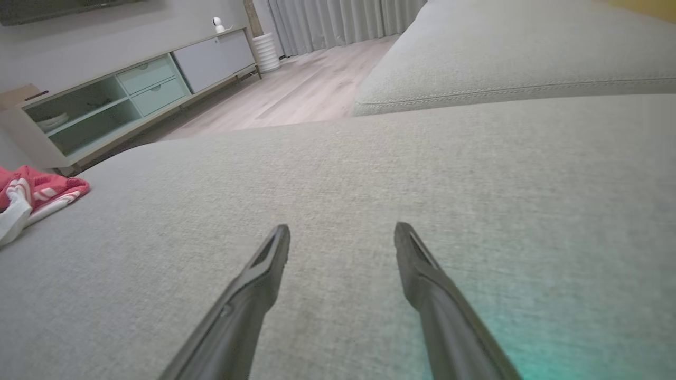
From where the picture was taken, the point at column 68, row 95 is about 1469 millimetres away.
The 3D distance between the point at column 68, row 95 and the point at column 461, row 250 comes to 2261 millimetres.
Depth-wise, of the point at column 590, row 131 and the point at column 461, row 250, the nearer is the point at column 461, row 250.
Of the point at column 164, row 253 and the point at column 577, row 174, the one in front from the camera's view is the point at column 577, row 174.
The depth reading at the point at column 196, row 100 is 2424 millimetres.
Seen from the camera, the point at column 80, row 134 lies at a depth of 1546 millimetres.
